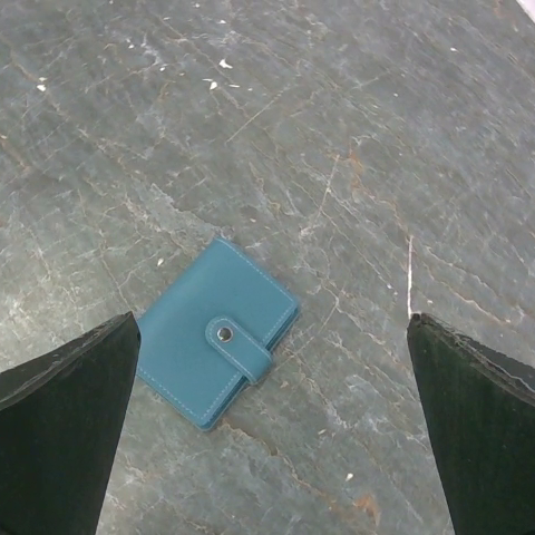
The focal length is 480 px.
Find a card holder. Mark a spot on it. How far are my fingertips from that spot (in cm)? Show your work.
Where the fingertips would meet: at (272, 323), depth ≈ 15.0 cm
Card holder: at (215, 323), depth ≈ 30.4 cm
Forward = object depth − fingertip depth = 30.4 − 15.0 = 15.4 cm
Right of the fingertips ≈ -3.7 cm
Down from the fingertips ≈ 1.8 cm
Distance = √(forward² + right² + down²) = √(15.4² + (-3.7)² + 1.8²) = 15.9 cm
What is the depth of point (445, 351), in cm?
11.9
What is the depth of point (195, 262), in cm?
32.1
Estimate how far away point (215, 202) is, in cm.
35.7
